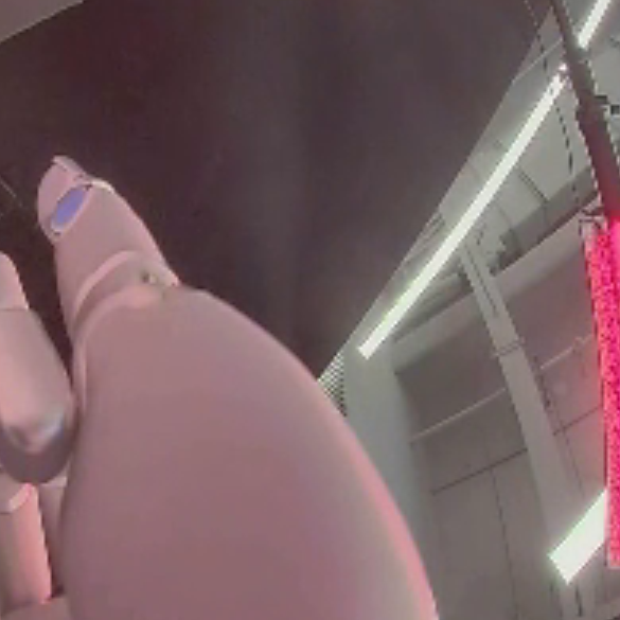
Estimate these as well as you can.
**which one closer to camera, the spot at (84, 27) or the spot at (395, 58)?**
spot at (84, 27)

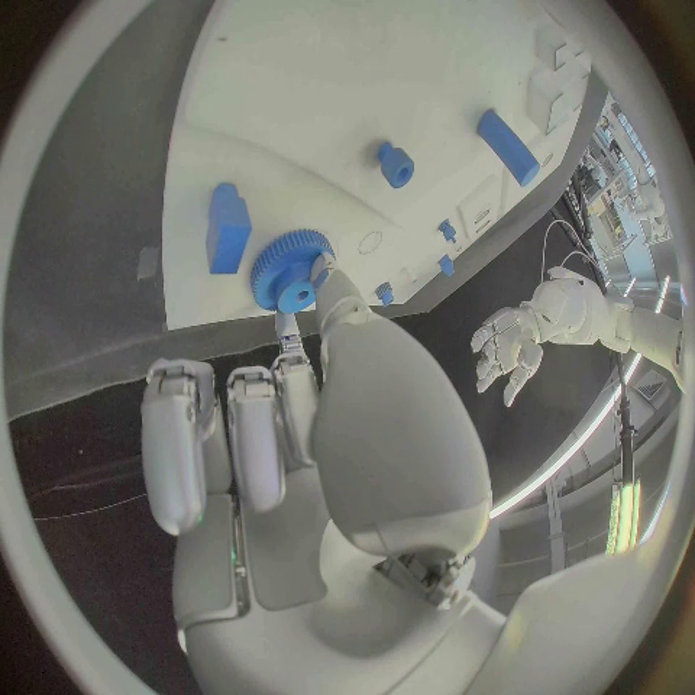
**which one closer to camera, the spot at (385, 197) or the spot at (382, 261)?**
spot at (385, 197)

